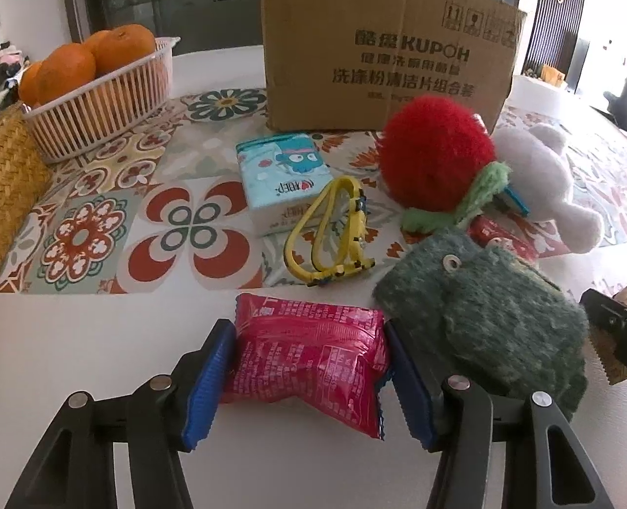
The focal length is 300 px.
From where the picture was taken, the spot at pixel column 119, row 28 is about 20.3 cm away.
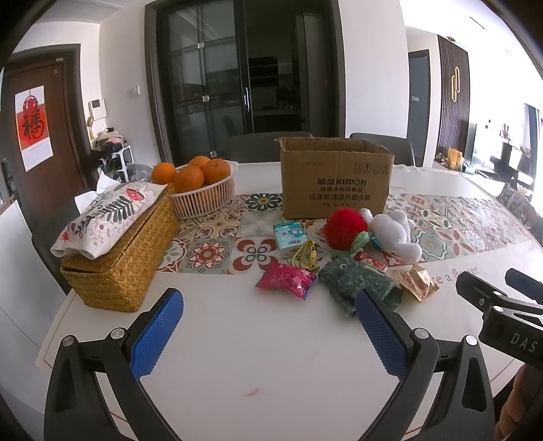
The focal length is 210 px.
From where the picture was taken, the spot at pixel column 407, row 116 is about 128.0 cm away.
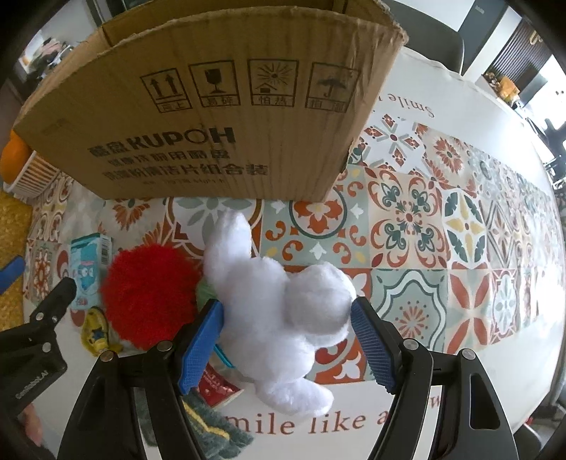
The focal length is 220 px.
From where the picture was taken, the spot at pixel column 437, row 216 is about 18.8 cm away.
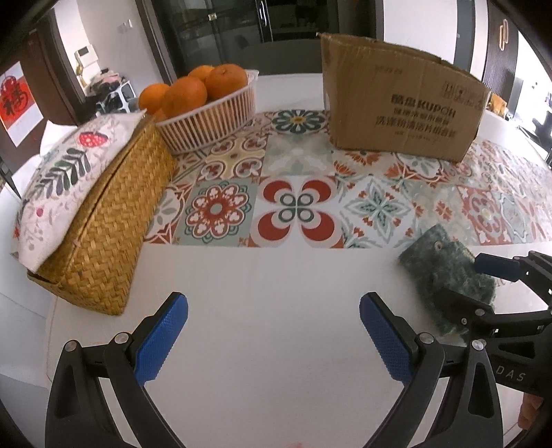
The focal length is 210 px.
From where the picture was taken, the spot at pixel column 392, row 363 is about 6.7 cm away.
